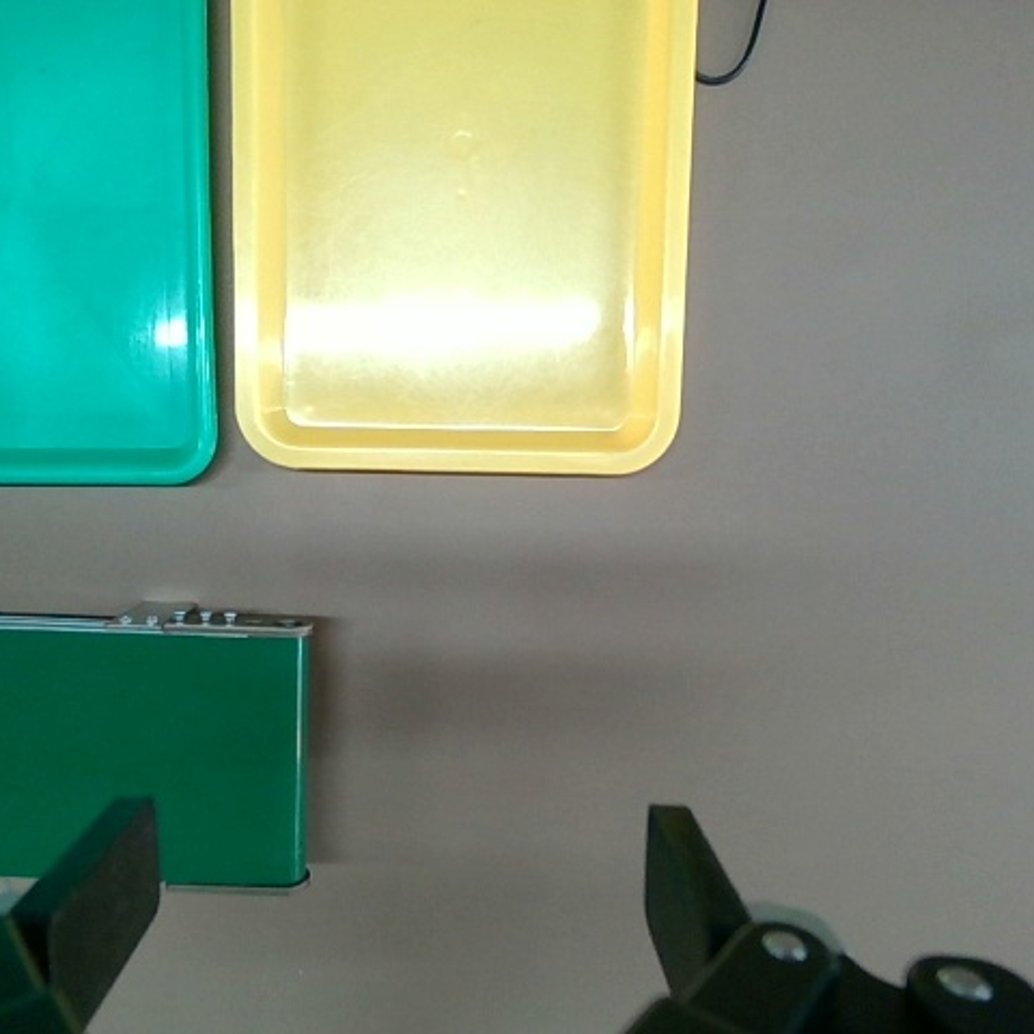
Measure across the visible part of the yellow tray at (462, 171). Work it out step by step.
Actual size ≈ 26.5 cm
Edge pixels: (235, 236), (686, 236)
Size in pixels = 686 - 235 = 451 px
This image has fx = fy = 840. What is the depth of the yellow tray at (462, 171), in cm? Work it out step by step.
Depth = focal length * actual size / size in pixels = 840 * 26.5 / 451 = 49.4 cm
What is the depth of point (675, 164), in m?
0.483
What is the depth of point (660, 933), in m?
0.138
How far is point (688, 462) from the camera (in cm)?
52.5
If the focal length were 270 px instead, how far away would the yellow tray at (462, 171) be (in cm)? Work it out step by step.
Depth = focal length * actual size / size in pixels = 270 * 26.5 / 451 = 15.9 cm
